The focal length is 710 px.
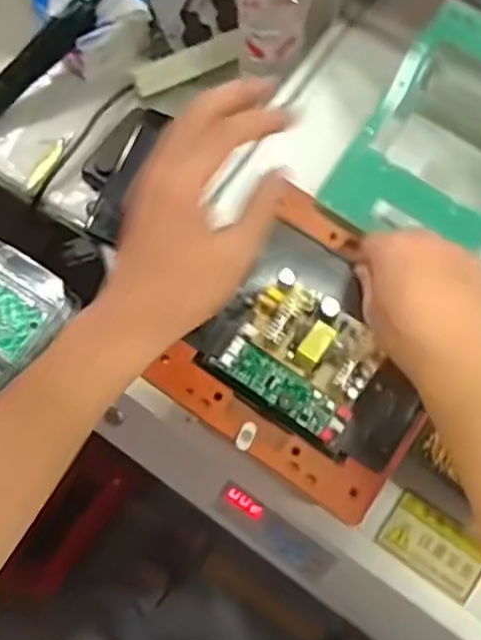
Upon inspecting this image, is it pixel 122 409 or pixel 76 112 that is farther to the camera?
pixel 76 112

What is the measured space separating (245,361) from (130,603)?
1043 millimetres

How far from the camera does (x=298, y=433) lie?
534 millimetres

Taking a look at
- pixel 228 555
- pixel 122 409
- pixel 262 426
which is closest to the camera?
pixel 262 426

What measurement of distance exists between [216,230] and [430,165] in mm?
318

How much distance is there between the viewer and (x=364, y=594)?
0.560m

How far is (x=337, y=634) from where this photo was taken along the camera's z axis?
1318 mm

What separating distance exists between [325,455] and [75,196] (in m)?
0.459

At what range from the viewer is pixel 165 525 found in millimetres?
1423

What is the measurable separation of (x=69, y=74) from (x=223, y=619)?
105.4 centimetres

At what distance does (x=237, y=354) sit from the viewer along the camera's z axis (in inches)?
20.99

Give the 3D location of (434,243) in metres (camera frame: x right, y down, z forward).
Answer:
(0.128, -0.051, 0.474)

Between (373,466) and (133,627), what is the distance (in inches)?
41.33

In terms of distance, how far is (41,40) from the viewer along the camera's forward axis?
80.0cm

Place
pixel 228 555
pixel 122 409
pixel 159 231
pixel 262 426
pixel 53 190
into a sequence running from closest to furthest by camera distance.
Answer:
pixel 159 231
pixel 262 426
pixel 122 409
pixel 53 190
pixel 228 555

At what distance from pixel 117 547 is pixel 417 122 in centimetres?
108.0

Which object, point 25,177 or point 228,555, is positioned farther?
point 228,555

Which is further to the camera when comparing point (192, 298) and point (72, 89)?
point (72, 89)

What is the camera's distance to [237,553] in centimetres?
140.2

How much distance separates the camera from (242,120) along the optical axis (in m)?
0.387

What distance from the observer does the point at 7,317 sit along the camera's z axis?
781mm

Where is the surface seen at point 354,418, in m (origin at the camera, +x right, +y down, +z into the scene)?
(0.085, 0.074, 0.540)

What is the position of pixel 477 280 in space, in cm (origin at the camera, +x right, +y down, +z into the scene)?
(15.2, -2.6, 46.4)
